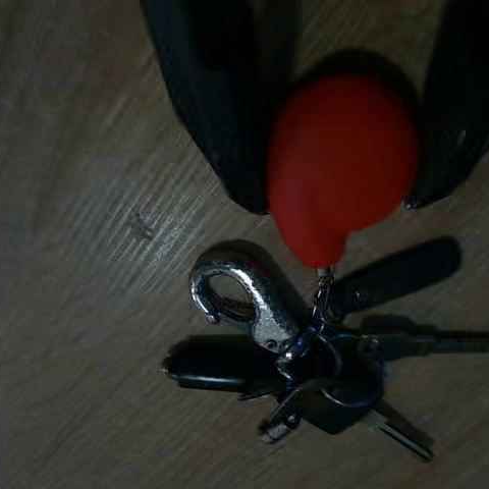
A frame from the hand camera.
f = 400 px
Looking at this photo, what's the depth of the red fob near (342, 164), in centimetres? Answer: 9.1 centimetres.
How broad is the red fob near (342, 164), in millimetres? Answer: 43 millimetres.
